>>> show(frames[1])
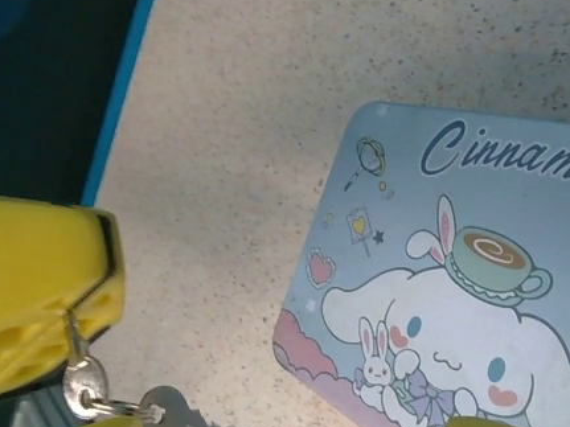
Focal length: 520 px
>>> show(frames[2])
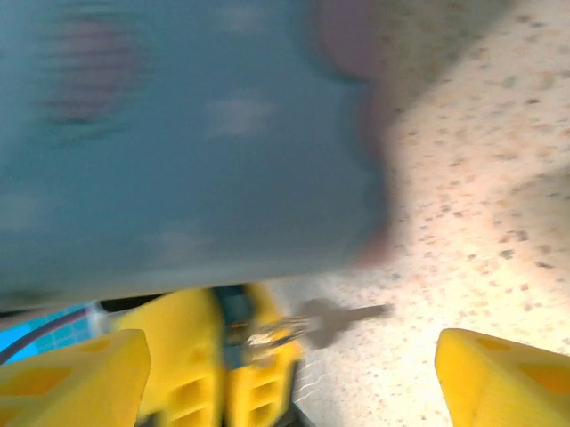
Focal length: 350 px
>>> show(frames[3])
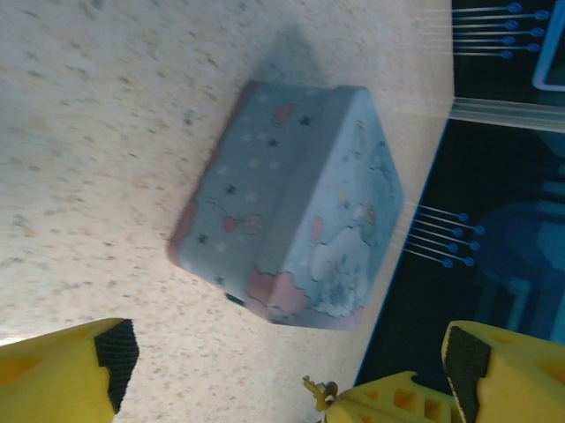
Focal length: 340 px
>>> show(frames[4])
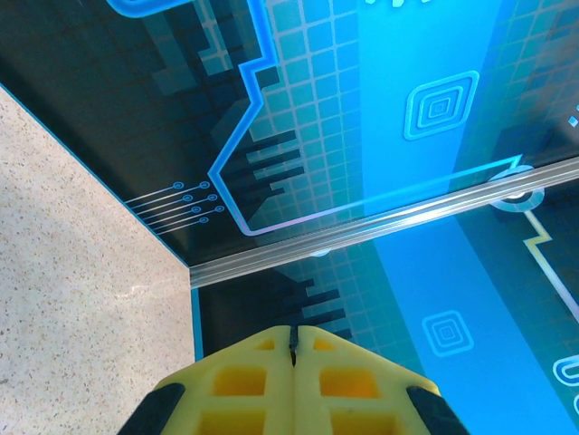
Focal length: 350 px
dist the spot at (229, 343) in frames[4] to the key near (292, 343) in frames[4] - 74.6 cm.
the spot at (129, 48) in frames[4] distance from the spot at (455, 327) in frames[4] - 70.4 cm.
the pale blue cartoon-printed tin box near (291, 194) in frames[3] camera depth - 16.7 cm.
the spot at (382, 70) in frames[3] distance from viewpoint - 38.4 cm.
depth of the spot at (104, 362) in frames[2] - 7.4 cm.
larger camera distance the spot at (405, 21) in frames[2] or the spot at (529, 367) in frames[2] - The spot at (405, 21) in frames[2].
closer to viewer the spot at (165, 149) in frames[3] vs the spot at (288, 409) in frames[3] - The spot at (165, 149) in frames[3].
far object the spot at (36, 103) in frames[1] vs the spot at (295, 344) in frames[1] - The spot at (36, 103) in frames[1].
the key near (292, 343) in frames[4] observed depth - 7.9 cm.
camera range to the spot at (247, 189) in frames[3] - 18.1 cm.
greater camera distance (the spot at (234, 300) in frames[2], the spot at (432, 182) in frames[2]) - The spot at (432, 182) in frames[2].
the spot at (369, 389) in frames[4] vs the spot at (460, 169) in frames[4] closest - The spot at (369, 389) in frames[4].
